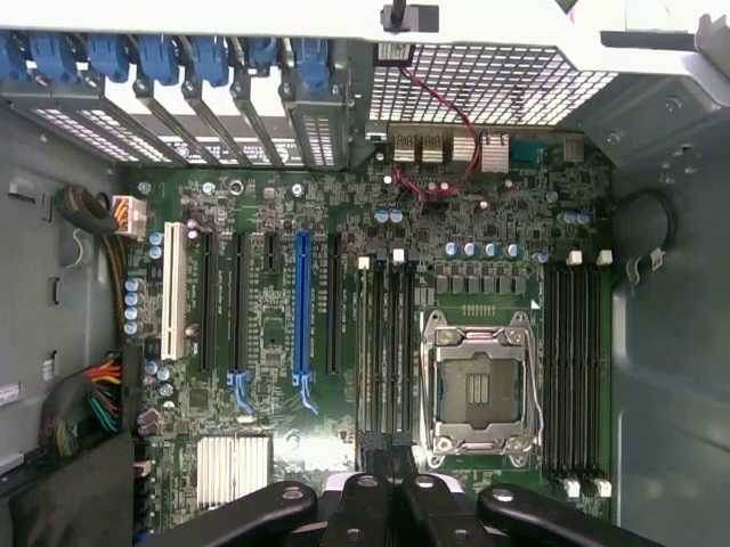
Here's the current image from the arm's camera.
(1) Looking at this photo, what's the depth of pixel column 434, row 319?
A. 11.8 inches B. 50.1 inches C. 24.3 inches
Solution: A. 11.8 inches
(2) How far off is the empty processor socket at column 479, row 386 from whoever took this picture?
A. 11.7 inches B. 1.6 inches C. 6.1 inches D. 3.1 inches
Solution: A. 11.7 inches
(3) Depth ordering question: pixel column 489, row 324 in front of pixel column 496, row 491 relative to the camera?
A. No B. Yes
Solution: A. No
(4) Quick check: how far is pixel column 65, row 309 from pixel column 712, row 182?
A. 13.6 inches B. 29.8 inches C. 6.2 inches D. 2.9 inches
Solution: A. 13.6 inches
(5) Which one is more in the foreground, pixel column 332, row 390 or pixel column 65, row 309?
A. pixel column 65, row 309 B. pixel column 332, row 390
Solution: A. pixel column 65, row 309
